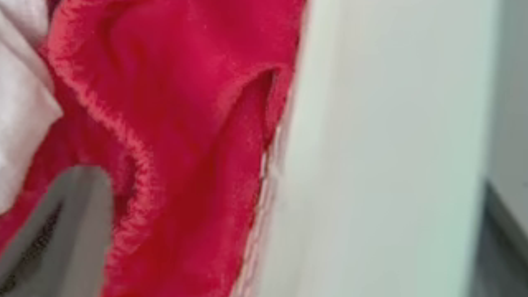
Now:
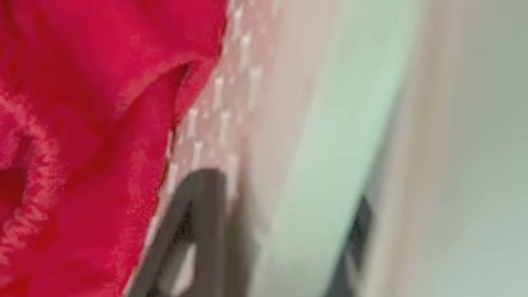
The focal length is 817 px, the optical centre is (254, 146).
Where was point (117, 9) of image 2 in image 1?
moved
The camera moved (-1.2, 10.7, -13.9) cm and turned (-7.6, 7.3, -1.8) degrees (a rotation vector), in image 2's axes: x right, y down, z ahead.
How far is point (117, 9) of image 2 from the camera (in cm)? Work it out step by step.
Same point in image 1: it moved, so can't triangulate
Depth ~ 16.0 cm
